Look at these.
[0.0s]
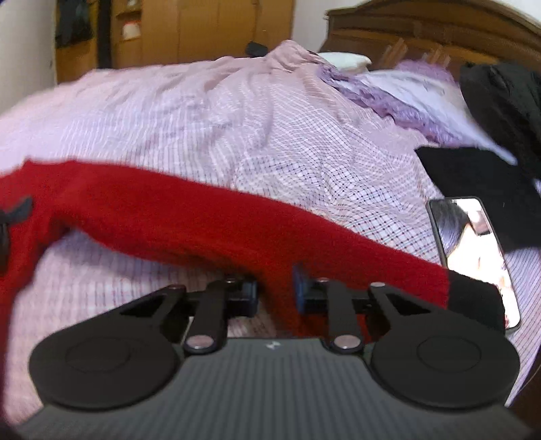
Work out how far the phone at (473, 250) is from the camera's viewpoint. 17.5 centimetres.
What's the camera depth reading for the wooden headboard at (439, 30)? 67.3 centimetres.
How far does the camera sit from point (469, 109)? 38.8 centimetres.
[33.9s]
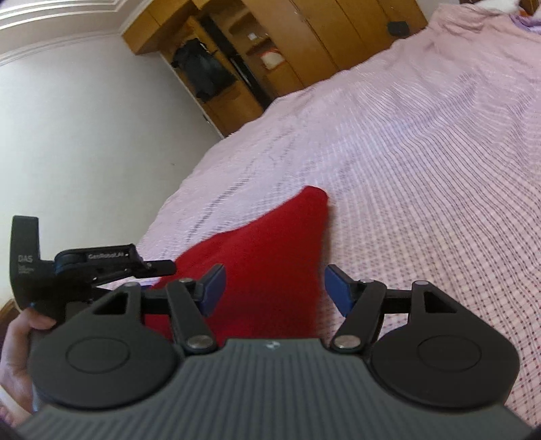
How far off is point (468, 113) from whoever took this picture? 29.7 centimetres.
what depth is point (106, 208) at 168.3 centimetres.
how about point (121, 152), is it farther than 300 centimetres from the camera No.
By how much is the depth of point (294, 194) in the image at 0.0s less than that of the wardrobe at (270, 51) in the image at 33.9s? 207.6 centimetres.
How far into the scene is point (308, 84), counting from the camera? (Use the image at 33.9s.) 233.7 centimetres.
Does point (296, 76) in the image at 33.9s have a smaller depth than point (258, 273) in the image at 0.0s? No.
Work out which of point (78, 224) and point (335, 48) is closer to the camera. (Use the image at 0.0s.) Point (78, 224).
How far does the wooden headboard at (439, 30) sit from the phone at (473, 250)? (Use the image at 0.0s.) 105.2 centimetres.
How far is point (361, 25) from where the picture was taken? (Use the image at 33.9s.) 183.7 centimetres.
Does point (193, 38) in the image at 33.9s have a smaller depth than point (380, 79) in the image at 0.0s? No.
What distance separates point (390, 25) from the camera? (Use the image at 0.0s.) 92.8 centimetres.
